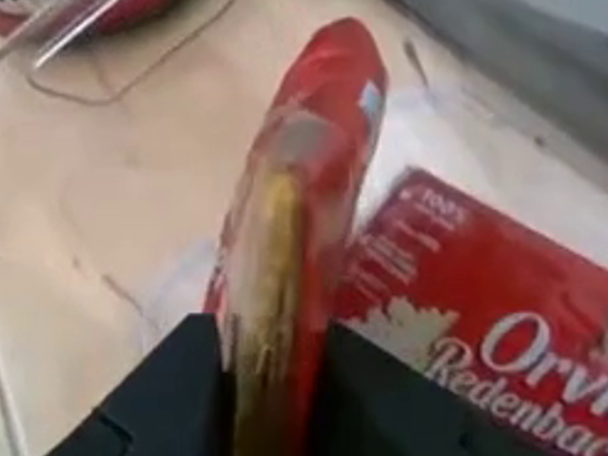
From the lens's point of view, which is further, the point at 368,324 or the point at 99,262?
the point at 99,262

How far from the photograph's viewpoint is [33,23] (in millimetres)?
394

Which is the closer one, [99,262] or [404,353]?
[404,353]

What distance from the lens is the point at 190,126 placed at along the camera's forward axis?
0.335 metres

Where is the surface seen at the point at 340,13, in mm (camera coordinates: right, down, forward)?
(14, -88, 332)

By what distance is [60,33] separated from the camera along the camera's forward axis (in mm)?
388

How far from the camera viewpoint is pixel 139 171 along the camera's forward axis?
1.097 feet

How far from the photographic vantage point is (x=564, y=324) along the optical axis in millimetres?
175

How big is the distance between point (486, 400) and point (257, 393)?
94 millimetres

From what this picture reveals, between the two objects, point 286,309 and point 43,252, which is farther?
point 43,252

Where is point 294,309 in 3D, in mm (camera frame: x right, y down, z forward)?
(-1, 9, 88)

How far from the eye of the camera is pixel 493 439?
73 millimetres

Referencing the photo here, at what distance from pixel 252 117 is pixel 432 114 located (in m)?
0.075

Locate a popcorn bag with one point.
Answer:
(279, 230)

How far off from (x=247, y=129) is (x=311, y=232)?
23.4cm

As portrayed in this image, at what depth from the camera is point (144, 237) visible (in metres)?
0.311

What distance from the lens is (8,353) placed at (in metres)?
0.307

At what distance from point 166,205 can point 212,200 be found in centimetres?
2.2
